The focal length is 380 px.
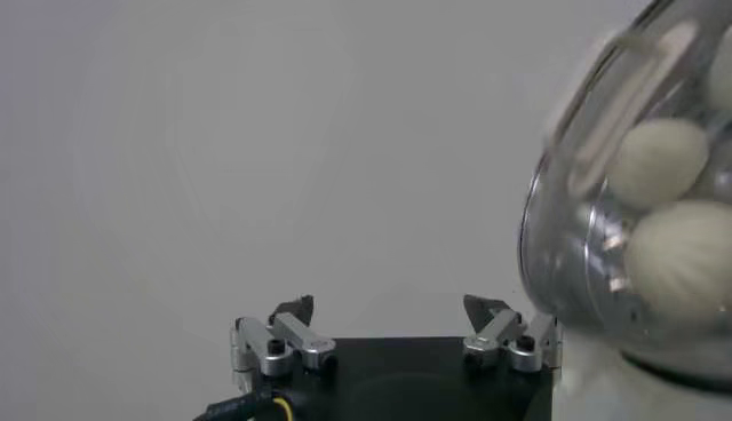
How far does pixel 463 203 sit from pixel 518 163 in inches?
3.89

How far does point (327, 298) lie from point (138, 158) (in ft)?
1.236

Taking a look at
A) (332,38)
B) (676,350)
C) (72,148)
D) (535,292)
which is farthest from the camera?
(72,148)

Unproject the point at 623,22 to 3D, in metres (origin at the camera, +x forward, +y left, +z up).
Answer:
(0.503, -0.345, 0.259)

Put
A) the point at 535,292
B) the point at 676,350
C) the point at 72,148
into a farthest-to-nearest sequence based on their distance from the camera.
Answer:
the point at 72,148, the point at 535,292, the point at 676,350

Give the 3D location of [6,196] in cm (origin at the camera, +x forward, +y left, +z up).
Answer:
(61.7, 60.2, 2.9)

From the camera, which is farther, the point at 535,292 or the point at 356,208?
the point at 356,208

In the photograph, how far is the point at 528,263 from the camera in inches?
13.84

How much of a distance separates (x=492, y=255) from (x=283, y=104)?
0.398 meters

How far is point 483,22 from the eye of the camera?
52.2cm

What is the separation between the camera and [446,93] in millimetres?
545

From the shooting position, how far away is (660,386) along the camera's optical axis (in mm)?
258

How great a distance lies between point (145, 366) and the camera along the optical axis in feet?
2.235

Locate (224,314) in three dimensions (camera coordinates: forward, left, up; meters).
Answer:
(0.646, 0.250, -0.172)

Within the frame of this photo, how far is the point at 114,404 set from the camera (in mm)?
703

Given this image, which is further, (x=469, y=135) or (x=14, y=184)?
(x=14, y=184)

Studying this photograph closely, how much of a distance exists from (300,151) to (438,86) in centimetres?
22.8

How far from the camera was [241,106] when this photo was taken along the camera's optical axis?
0.570 metres

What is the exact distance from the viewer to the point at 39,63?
0.567 metres

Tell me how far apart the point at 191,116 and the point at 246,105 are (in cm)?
8.9

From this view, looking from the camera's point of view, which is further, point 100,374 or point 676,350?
point 100,374

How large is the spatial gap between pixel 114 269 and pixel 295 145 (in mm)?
384

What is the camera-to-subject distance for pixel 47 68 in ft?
1.867
